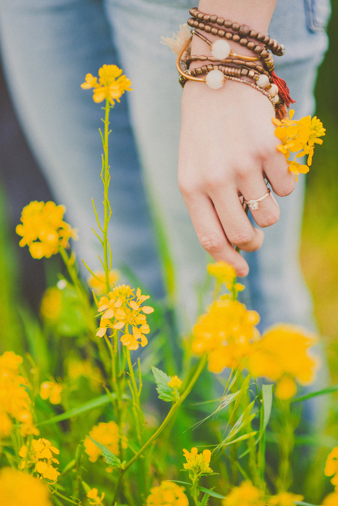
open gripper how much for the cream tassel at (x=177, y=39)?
approximately 14 mm
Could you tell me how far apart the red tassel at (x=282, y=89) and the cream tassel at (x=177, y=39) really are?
approximately 80 mm
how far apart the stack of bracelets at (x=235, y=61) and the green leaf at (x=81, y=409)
approximately 246 mm
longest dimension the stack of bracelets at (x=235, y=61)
approximately 81 mm
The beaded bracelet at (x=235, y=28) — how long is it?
approximately 63 mm
